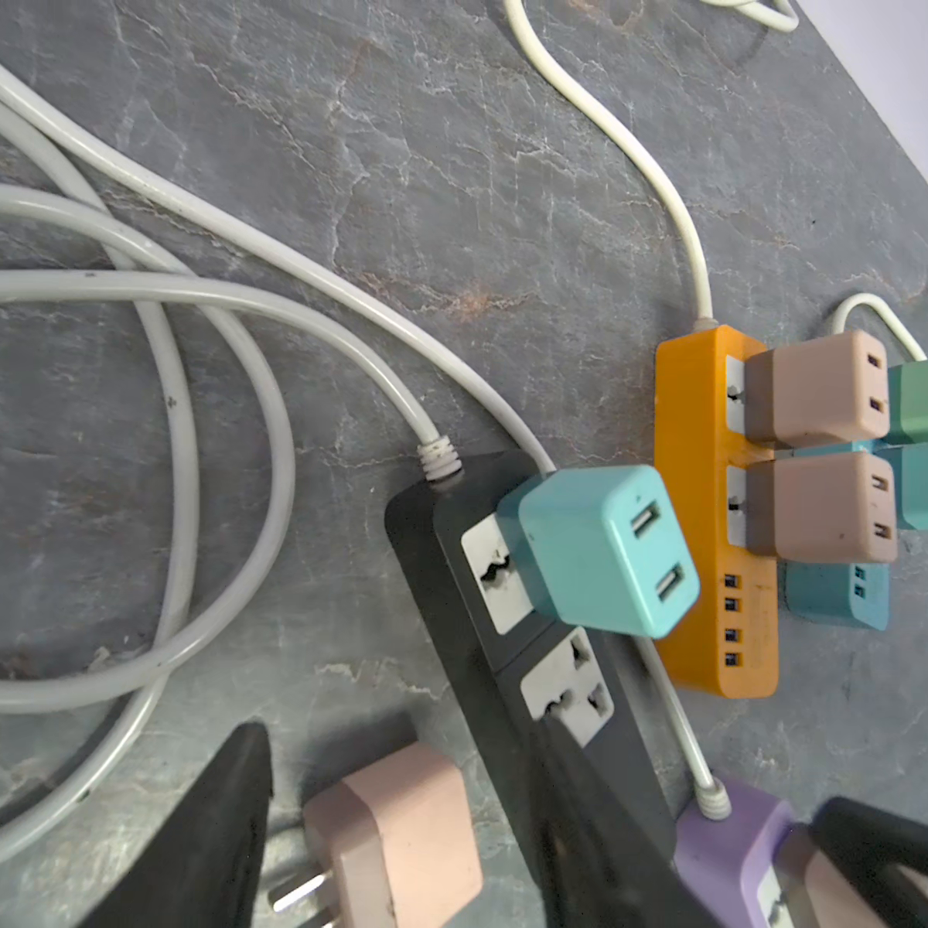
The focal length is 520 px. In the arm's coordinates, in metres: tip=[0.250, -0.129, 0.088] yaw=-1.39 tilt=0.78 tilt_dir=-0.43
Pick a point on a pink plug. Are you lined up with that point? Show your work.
Pink plug: at (393, 836)
Going straight down, the gripper lands at: (258, 668)
Error right in the picture ≈ 0.032 m
Error up in the picture ≈ -0.041 m
Picture right, in the arm's axes = (cos(yaw), sin(yaw)) = (cos(-1.39), sin(-1.39)) = (0.180, -0.984)
Picture up, in the arm's axes = (-sin(yaw), cos(yaw)) = (0.984, 0.180)
Move = error right × picture right + error up × picture up = 0.032 × (0.180, -0.984) + (-0.041) × (0.984, 0.180) = (-0.035, -0.039) m
Goal = tip + move = (0.250, -0.129) + (-0.035, -0.039) = (0.215, -0.168) m
Distance to move = √((-0.035)² + (-0.039)²) = 0.052 m
Lined up (within 0.02 m)? 0.052 ≥ 0.02, so no
